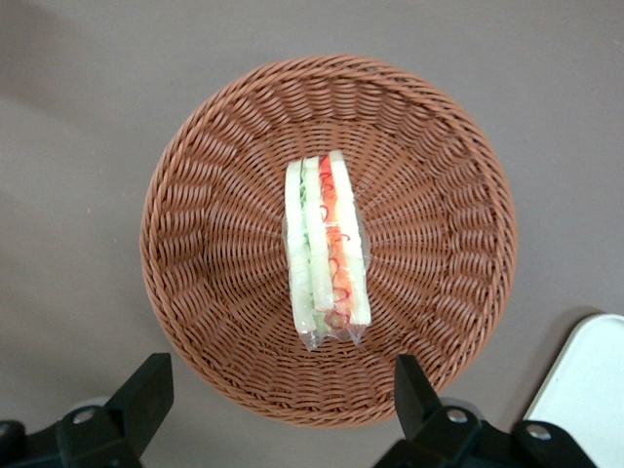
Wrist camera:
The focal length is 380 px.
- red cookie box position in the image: No red cookie box visible.
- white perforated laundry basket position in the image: Not found.
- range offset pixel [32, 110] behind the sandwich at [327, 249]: 9.8 cm.
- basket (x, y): [214, 243]
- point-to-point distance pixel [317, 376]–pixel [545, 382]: 21.8 cm.
